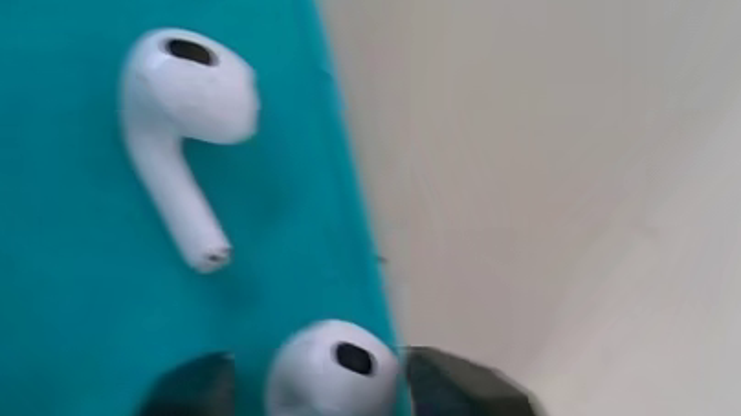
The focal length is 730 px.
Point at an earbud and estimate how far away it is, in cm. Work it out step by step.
Position in the image: (189, 87)
Edges: (189, 32), (189, 264)
Size in the image = 264 - 32 = 232 px
True size: about 3.1 cm
Distance from the camera = focal length * true size / size in the image = 730 * 3.1 / 232 = 9.8 cm
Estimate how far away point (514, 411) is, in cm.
7.4
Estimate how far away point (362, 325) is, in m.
0.11
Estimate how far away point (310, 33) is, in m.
0.11
